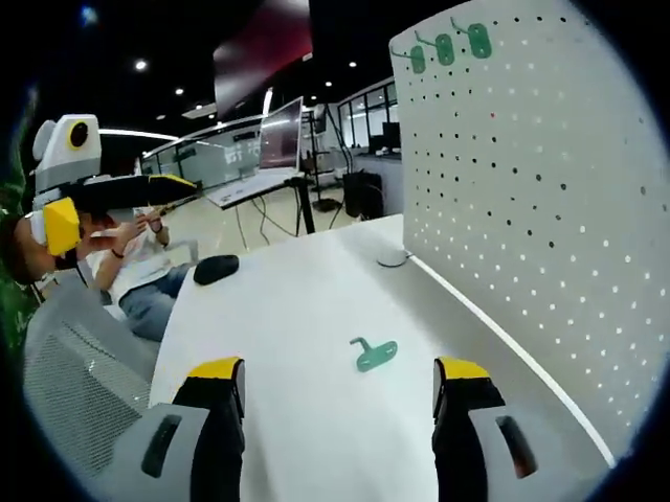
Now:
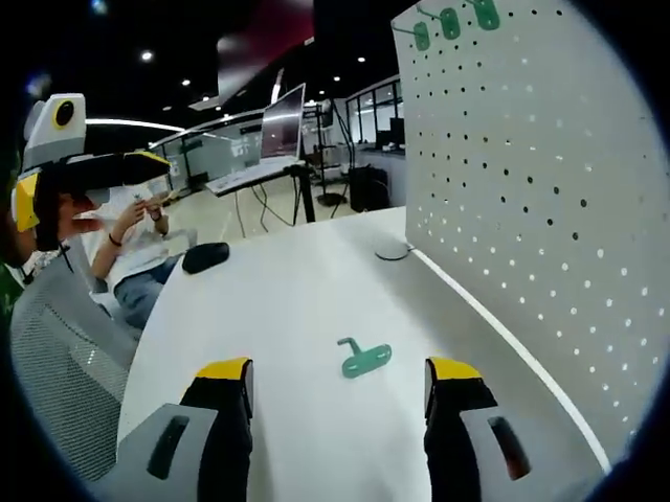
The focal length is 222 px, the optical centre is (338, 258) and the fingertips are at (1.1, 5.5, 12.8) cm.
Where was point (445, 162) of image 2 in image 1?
[439, 179]
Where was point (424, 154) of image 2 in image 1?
[420, 171]
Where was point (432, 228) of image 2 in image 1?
[428, 237]
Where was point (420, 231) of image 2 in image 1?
[417, 240]
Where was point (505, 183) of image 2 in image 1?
[492, 199]
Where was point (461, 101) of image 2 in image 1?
[454, 125]
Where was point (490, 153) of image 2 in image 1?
[481, 171]
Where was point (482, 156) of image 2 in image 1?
[473, 174]
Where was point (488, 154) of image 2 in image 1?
[479, 172]
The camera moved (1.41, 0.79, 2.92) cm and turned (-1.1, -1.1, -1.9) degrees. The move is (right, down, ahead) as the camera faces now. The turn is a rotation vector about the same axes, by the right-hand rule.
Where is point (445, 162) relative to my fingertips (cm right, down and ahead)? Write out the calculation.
Match in image 1: (439, 179)
Lens distortion: too large to triangulate
Depth by eye ≈ 21.0 cm
Right of the camera ≈ 12.0 cm
Down from the camera ≈ -10.8 cm
Offset = (right, down, depth) - fingertips = (12.0, -10.8, 21.0) - (1.1, 5.5, 12.8) = (10.9, -16.3, 8.2) cm
Would the fingertips close on that exact spot? no
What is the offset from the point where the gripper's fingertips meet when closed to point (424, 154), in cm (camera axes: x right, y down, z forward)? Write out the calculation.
Match in image 1: (420, 171)
Lens distortion: too large to triangulate
Depth by eye ≈ 24.0 cm
Right of the camera ≈ 10.8 cm
Down from the camera ≈ -13.1 cm
Offset = (right, down, depth) - fingertips = (10.8, -13.1, 24.0) - (1.1, 5.5, 12.8) = (9.7, -18.6, 11.2) cm
Would the fingertips close on that exact spot? no
